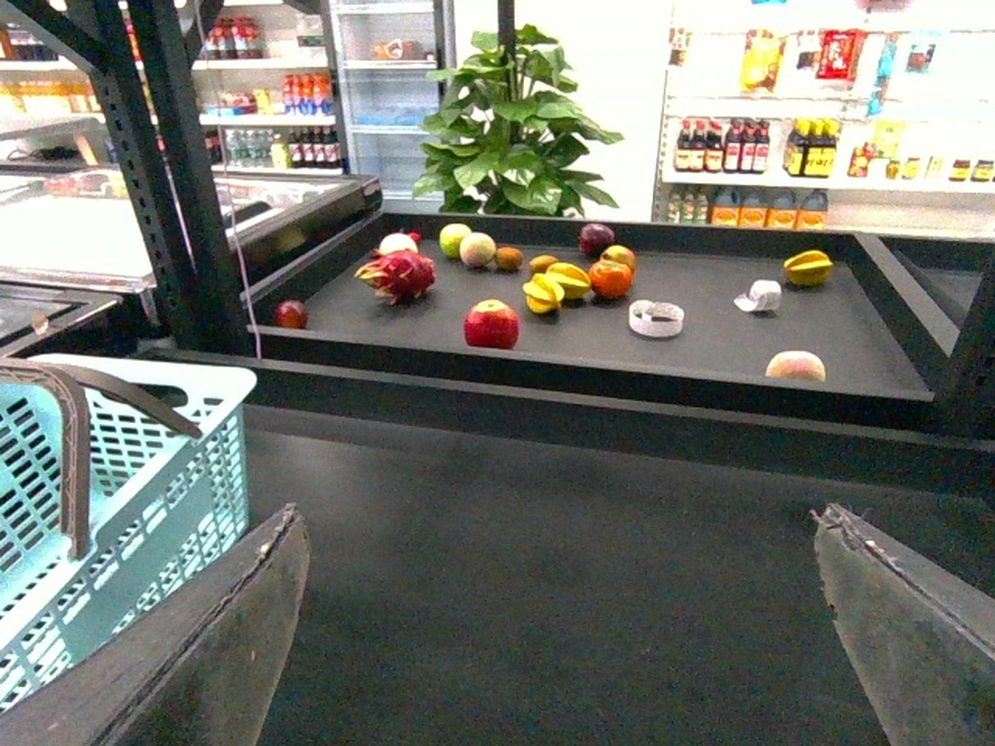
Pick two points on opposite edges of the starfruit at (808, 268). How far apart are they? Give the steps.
True size: about 9.2 cm
Edges: (784, 268), (830, 268)
Apparent size = 830 - 784 = 46 px
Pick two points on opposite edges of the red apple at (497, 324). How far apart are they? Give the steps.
True size: about 9.4 cm
Edges: (464, 324), (518, 324)
Apparent size = 518 - 464 = 54 px
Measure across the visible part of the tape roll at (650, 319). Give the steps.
True size: about 9.6 cm
Edges: (630, 316), (683, 323)
Apparent size = sqrt((683 - 630)^2 + (323 - 316)^2) = 53 px
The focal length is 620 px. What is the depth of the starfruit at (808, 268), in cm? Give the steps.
Depth = focal length * true size / apparent size = 620 * 9.2 / 46 = 124.0 cm
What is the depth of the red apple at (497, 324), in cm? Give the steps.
Depth = focal length * true size / apparent size = 620 * 9.4 / 54 = 107.9 cm
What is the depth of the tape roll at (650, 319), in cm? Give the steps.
Depth = focal length * true size / apparent size = 620 * 9.6 / 53 = 112.3 cm
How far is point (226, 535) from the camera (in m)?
0.609
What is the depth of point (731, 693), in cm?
52.4
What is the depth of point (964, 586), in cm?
7.7
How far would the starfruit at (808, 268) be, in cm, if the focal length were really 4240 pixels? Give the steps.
Depth = focal length * true size / apparent size = 4240 * 9.2 / 46 = 848.0 cm
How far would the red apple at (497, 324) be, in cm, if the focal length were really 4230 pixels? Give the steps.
Depth = focal length * true size / apparent size = 4230 * 9.4 / 54 = 736.3 cm
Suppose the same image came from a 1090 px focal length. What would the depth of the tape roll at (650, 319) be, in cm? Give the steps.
Depth = focal length * true size / apparent size = 1090 * 9.6 / 53 = 197.4 cm
